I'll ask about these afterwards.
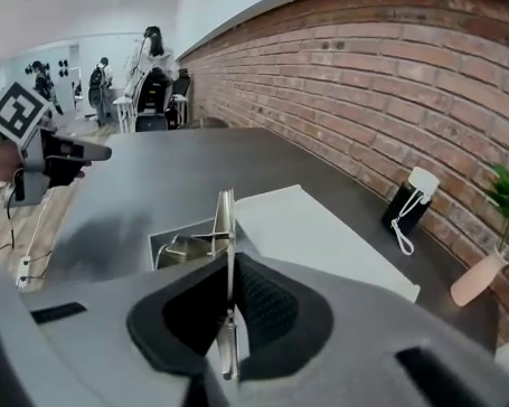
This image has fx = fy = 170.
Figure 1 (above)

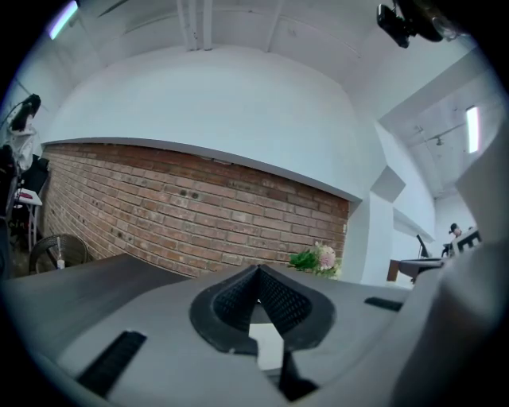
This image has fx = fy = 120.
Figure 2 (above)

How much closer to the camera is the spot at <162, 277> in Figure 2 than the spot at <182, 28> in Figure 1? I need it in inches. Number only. 52.0
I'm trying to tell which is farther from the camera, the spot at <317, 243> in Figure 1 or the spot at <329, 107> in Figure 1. spot at <329, 107> in Figure 1
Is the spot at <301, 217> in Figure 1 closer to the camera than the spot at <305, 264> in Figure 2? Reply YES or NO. YES
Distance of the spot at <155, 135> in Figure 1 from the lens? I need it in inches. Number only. 22.8
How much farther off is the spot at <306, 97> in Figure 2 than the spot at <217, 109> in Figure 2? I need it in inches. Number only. 6.0
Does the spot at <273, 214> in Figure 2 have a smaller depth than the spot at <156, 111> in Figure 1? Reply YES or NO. YES
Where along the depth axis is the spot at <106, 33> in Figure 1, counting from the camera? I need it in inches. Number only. 64.0
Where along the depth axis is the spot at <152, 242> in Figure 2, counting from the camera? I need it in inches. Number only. 21.0
